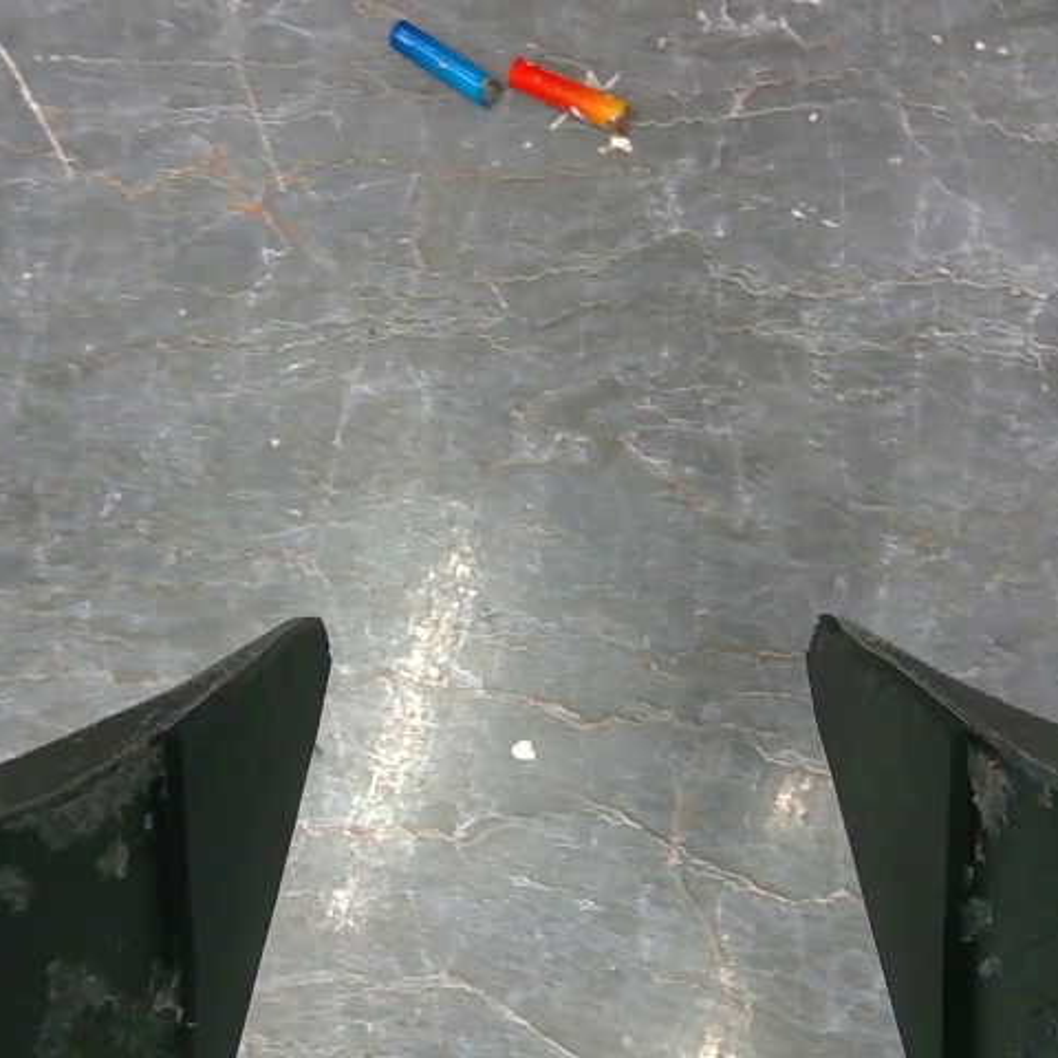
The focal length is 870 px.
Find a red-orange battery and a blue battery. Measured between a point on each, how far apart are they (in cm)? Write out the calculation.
Red-orange battery: at (571, 98), depth ~ 28.5 cm
Blue battery: at (411, 42), depth ~ 29.5 cm
Gap in the image plane ~ 6.1 cm
Depth gap = 29.5 - 28.5 = 1.0 cm
Total distance = sqrt(gap in the image plane**2 + depth gap**2) = sqrt(6.1**2 + 1.0**2) = 6.2 cm
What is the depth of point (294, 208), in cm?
30.7
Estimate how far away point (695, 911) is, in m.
0.261
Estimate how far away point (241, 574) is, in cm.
29.7
